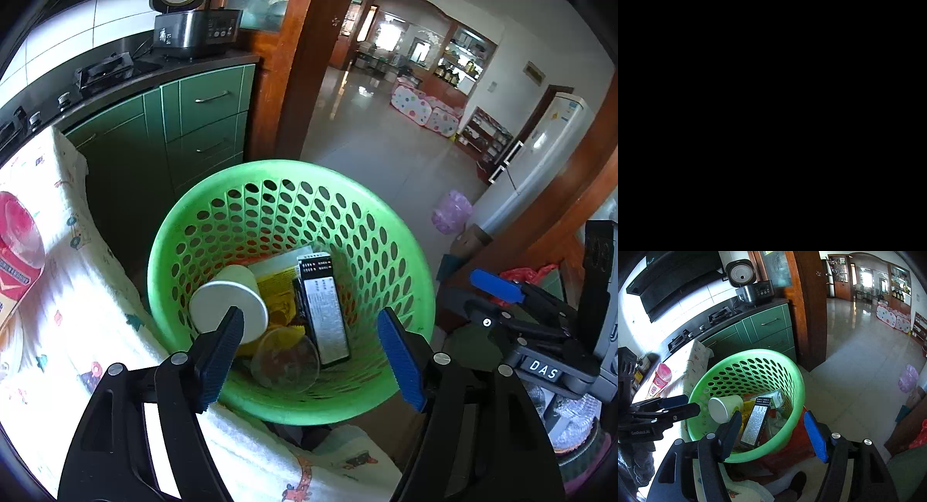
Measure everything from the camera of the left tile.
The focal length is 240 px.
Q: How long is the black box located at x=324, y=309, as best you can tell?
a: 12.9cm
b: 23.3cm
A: a: 12.9cm
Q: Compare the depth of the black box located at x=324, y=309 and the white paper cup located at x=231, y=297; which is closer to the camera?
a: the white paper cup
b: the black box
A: a: the white paper cup
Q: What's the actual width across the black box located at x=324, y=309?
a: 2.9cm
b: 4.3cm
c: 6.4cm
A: b: 4.3cm
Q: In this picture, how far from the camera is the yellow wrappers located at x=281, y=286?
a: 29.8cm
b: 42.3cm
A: a: 29.8cm
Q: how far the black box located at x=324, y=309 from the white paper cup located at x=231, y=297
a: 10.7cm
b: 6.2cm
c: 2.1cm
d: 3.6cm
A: a: 10.7cm
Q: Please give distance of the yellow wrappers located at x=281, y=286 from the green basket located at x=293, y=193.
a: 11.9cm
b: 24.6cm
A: a: 11.9cm
